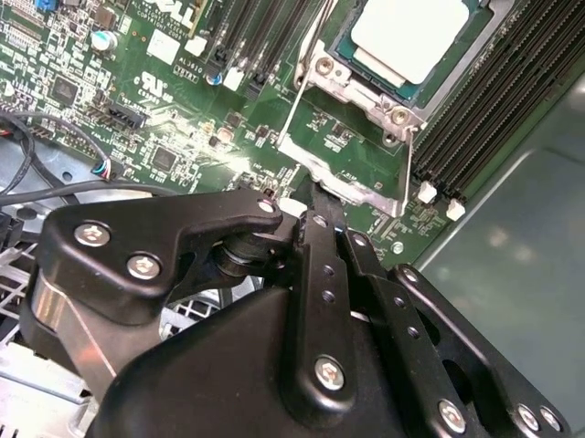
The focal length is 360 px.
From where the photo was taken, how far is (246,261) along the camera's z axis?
0.12 metres

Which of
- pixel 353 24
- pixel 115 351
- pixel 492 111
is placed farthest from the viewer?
pixel 492 111

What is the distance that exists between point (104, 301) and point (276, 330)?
0.110 ft

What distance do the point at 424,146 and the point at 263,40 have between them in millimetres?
101

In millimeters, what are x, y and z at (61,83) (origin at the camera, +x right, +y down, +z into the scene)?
(-118, -69, 184)

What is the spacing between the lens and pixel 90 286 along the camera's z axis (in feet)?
0.21

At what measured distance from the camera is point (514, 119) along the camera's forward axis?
19.2 cm

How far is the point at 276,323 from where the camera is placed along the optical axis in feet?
0.26

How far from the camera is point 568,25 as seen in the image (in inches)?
6.80

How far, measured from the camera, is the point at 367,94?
18.2 cm

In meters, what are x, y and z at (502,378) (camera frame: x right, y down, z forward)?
(0.052, 0.040, 0.089)

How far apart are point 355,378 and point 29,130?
8.38 inches

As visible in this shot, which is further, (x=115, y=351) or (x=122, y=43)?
(x=122, y=43)

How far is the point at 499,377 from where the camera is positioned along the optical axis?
3.49 inches

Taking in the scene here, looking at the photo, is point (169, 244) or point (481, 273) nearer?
point (169, 244)

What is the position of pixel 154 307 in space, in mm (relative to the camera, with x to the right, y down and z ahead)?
(-26, 17, 68)

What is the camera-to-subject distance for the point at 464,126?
193mm

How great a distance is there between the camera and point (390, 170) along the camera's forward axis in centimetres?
20.6

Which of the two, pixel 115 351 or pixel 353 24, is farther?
pixel 353 24

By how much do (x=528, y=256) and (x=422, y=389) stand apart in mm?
127

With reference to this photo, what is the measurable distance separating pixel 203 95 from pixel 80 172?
0.313 ft

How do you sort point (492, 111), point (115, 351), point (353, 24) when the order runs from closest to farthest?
point (115, 351) → point (353, 24) → point (492, 111)
